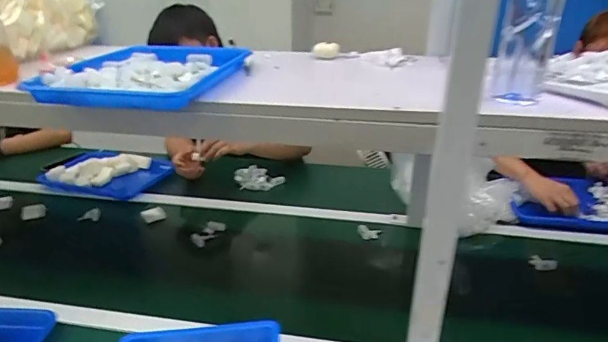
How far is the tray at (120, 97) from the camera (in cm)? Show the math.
Edges: (19, 88), (250, 52)
True size ~ 34.9 cm
Size in the image = sqrt((250 - 19)**2 + (88 - 52)**2) = 234 px
Focal length ~ 450 px
Depth = focal length * true size / size in the image = 450 * 34.9 / 234 = 67.1 cm
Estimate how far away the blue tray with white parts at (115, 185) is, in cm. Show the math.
Edges: (37, 179), (173, 169)
True size ~ 36.1 cm
Size in the image = sqrt((173 - 37)**2 + (179 - 169)**2) = 136 px
Depth = focal length * true size / size in the image = 450 * 36.1 / 136 = 119.4 cm
